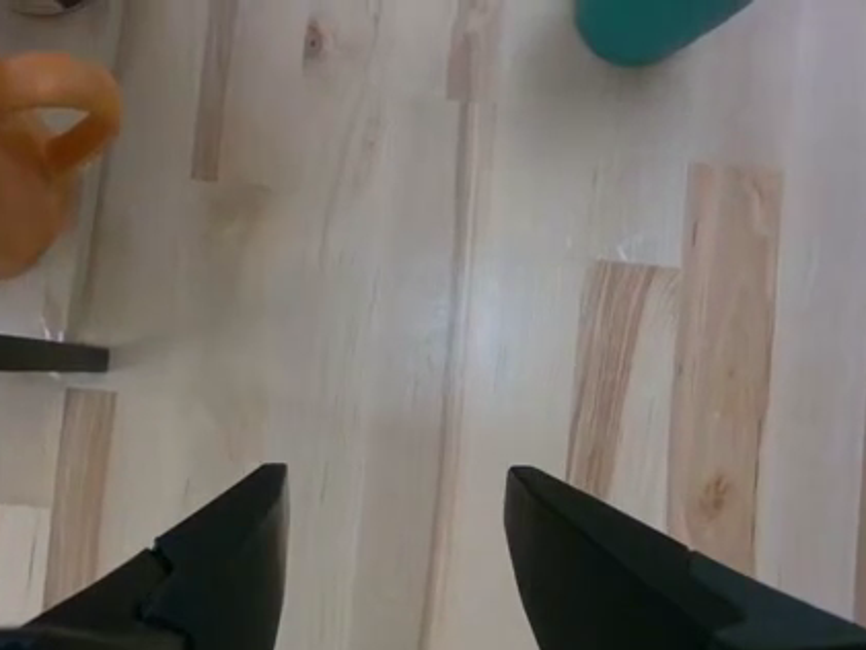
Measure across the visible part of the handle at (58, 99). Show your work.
Physical span ≈ 3.3 cm
Edge pixels: (18, 56), (101, 145)
Span in the image = √((101 - 18)² + (145 - 56)²) = 122 px
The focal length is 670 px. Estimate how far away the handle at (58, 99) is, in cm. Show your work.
Depth = focal length × physical span / span in the image = 670 × 3.3 / 122 = 18.1 cm
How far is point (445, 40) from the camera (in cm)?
29.5
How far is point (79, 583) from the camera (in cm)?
28.6
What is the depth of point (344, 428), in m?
0.289
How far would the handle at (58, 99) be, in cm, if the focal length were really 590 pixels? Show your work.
Depth = focal length × physical span / span in the image = 590 × 3.3 / 122 = 16.0 cm
